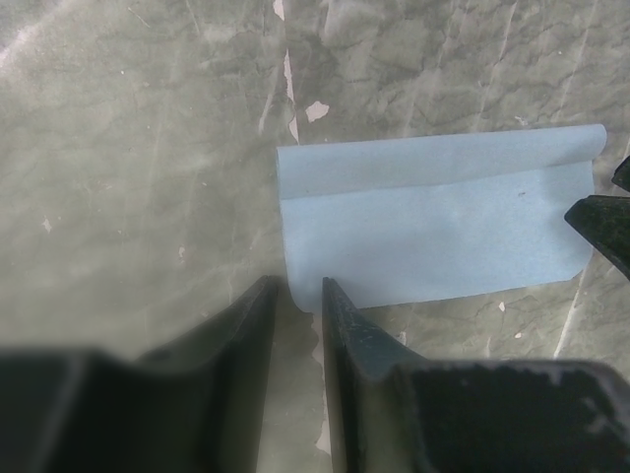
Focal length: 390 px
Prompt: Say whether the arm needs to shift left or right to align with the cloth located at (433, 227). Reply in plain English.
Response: The cloth located at (433, 227)? right.

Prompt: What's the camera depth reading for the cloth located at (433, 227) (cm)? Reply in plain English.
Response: Depth: 15.9 cm.

